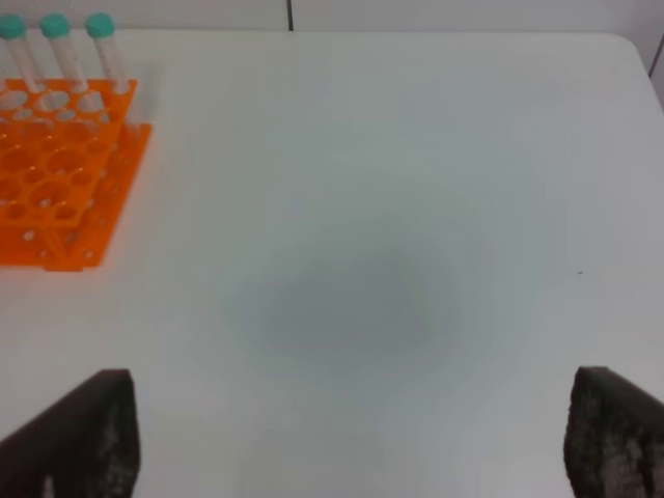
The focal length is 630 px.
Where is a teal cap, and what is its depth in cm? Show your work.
Location: (100, 26)
Edge pixels: (86, 30), (113, 21)
Apparent size = √((113 − 86)² + (30 − 21)²) = 28 px
Physical size ≈ 2.2 cm
Distance from the camera = focal length × physical size / apparent size = 630 × 2.2 / 28 = 49.5 cm
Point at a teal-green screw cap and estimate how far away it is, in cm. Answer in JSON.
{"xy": [12, 26], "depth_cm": 50.8}
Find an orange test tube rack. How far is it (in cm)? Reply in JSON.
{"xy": [70, 161], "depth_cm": 49.2}
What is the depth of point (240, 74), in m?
0.64
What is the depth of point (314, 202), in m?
0.52
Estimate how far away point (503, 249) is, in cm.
48.7
